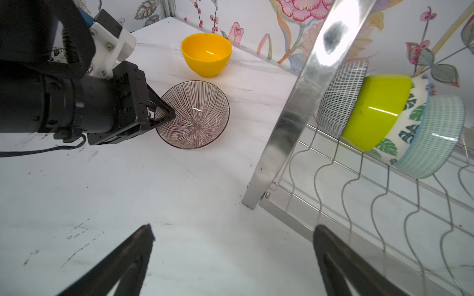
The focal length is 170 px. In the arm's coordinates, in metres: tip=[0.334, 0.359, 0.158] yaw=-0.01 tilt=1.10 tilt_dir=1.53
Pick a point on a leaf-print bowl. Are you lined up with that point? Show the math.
Leaf-print bowl: at (390, 149)
Where the gripper would land if lowered vertically: (221, 254)
Offset right in the image ≈ 0.217 m
Offset up in the image ≈ 0.103 m
Image right, in the arm's axes = (cos(yaw), sin(yaw)) = (cos(-0.01), sin(-0.01)) = (1.000, -0.010)
Image up, in the arm's axes = (-sin(yaw), cos(yaw)) = (0.010, 1.000)
Move = offset right * image right + offset up * image up = 0.217 * (1.000, -0.010) + 0.103 * (0.010, 1.000) = (0.218, 0.101) m
Goal = tip + move = (0.334, 0.359) + (0.218, 0.101) = (0.552, 0.460) m
Length of the move = sqrt(0.218^2 + 0.101^2) = 0.240 m
Lined up (within 0.02 m)? 0.240 >= 0.02, so no
